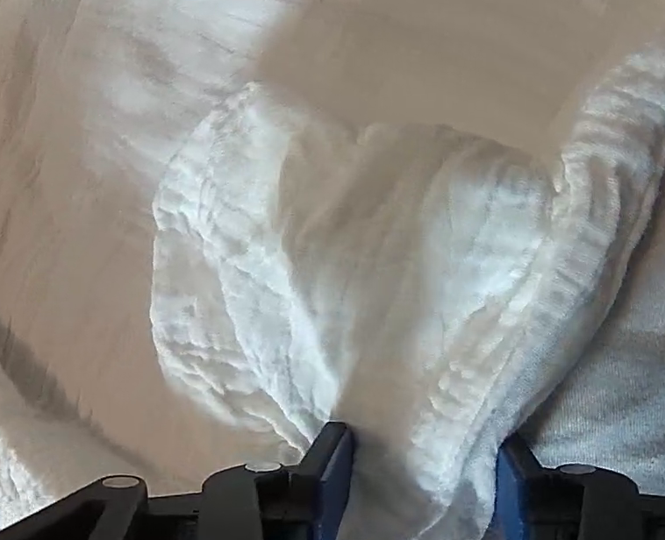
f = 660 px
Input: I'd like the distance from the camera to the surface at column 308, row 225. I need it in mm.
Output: 141 mm
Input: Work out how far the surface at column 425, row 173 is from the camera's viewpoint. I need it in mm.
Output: 136 mm
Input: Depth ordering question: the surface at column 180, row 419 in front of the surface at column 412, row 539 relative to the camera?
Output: No
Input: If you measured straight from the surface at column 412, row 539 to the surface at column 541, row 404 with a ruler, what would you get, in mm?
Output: 44 mm
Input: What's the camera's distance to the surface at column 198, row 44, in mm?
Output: 191 mm
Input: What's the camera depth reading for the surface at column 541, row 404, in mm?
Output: 145 mm
